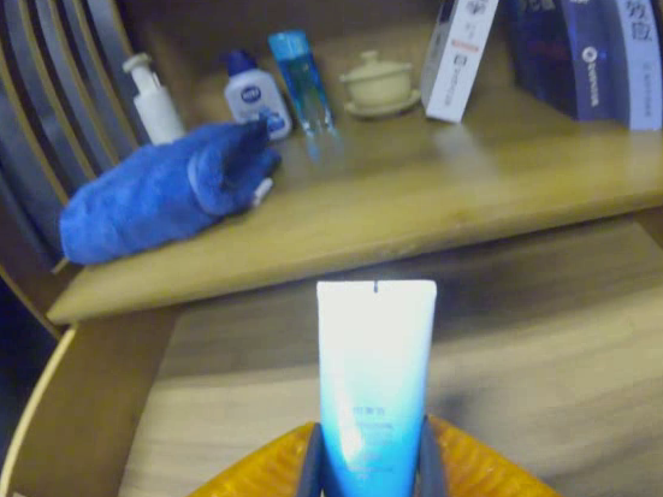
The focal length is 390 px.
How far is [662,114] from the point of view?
0.227 meters

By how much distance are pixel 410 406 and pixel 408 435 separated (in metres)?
0.012

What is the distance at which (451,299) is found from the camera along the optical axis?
0.304m

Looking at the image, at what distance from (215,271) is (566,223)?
20.0 cm

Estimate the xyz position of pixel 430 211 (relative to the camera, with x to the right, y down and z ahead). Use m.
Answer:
(0.055, -0.025, 0.215)

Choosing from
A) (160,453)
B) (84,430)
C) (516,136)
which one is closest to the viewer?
(84,430)

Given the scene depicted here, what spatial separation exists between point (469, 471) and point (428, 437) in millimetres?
26

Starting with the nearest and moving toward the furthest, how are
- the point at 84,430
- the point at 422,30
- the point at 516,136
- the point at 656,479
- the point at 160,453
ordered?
the point at 656,479, the point at 84,430, the point at 160,453, the point at 516,136, the point at 422,30

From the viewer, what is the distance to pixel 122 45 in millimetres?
392

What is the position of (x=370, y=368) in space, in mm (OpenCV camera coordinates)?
(12, 43, 119)

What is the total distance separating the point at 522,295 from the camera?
285 millimetres

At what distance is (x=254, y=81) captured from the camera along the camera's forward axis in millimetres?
402

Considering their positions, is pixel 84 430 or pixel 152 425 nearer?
pixel 84 430

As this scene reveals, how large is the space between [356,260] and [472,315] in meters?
0.133

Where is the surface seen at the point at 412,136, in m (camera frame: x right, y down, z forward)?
(0.071, -0.118, 0.340)

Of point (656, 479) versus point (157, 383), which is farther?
point (157, 383)

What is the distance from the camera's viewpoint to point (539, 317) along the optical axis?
262 millimetres

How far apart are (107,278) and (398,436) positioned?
247 millimetres

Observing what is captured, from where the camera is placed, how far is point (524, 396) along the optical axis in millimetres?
212

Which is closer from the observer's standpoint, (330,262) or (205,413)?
(330,262)

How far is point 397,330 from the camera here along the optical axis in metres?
0.119

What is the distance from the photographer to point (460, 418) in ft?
0.701

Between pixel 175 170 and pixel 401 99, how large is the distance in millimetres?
249
